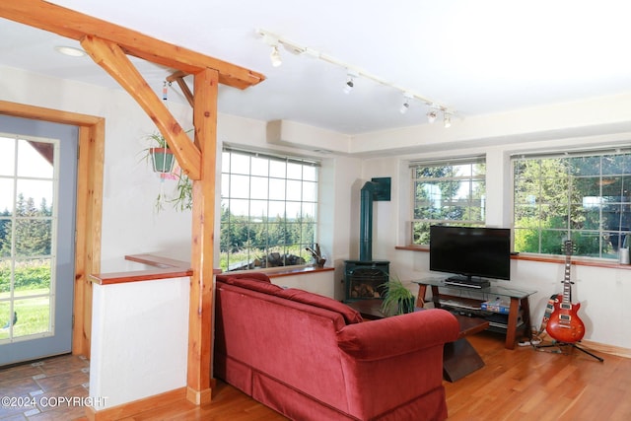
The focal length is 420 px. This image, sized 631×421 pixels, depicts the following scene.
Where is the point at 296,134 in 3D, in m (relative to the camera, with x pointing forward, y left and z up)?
(4.87, 0.22, 0.87)

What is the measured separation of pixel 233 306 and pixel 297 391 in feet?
2.52

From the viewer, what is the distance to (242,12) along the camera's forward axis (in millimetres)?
2260

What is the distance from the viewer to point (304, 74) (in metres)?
3.21

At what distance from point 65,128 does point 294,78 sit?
2.01m

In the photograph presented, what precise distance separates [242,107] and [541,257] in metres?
3.55

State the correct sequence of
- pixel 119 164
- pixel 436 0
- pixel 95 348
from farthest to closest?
1. pixel 119 164
2. pixel 95 348
3. pixel 436 0

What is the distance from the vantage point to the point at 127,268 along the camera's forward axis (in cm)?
368

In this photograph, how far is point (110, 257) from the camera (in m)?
3.62

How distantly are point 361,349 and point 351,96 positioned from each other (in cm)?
238

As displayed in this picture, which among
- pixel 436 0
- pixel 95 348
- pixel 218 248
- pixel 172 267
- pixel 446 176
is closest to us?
pixel 436 0

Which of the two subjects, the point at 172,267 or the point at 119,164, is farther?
the point at 119,164

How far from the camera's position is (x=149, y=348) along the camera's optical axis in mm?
2721

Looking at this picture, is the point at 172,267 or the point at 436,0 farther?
the point at 172,267

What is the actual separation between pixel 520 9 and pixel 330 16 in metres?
0.97

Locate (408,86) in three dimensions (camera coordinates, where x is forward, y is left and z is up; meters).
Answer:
(3.47, -0.76, 1.01)

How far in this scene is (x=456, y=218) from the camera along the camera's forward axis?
538 centimetres

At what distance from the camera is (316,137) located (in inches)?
201

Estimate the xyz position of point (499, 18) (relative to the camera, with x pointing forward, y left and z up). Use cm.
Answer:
(226, -98, 102)

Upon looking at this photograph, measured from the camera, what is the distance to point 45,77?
331 centimetres

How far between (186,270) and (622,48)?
10.3 ft

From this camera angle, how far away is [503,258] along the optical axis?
4.48m

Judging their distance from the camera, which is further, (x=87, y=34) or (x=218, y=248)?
(x=218, y=248)
